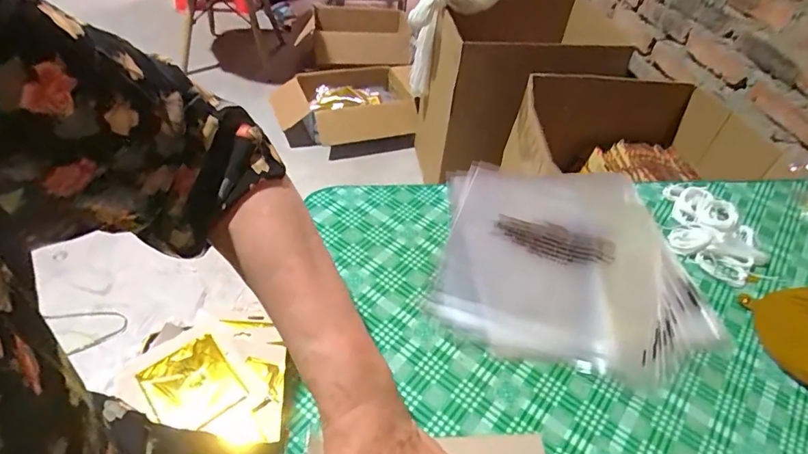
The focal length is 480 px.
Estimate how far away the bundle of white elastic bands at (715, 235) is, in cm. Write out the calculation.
Edge pixels: (662, 192), (769, 259)
Real size ≈ 13.1 cm
Size in the image = √((769 − 662)² + (259 − 192)²) = 126 px
Distance = focal length × real size ÷ size in the image = 480 × 13.1 ÷ 126 = 49.9 cm
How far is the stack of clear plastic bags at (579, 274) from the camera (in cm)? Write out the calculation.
Edge pixels: (430, 307), (712, 309)
Real size ≈ 27.4 cm
Size in the image = √((712 − 430)² + (309 − 307)²) = 282 px
Distance = focal length × real size ÷ size in the image = 480 × 27.4 ÷ 282 = 46.6 cm
